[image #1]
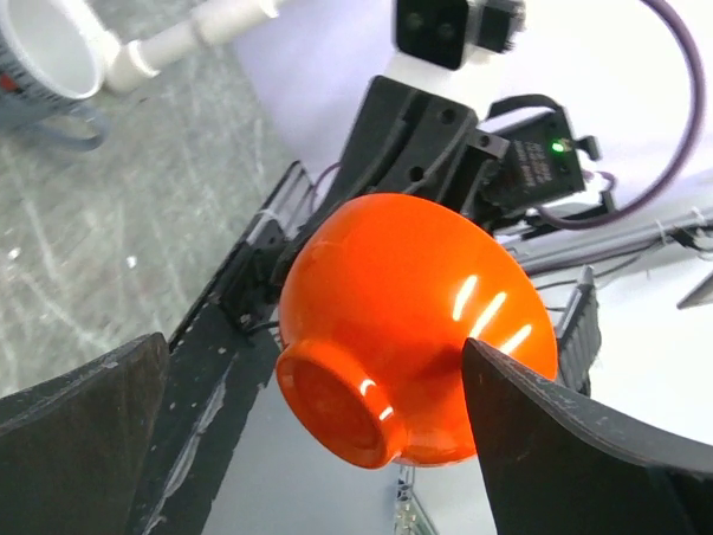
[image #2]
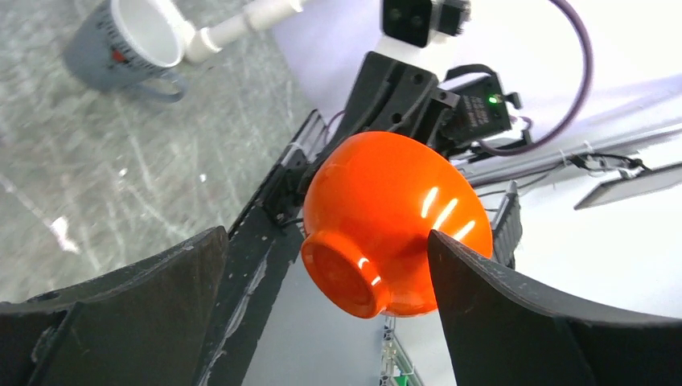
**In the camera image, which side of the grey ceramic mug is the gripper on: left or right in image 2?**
right

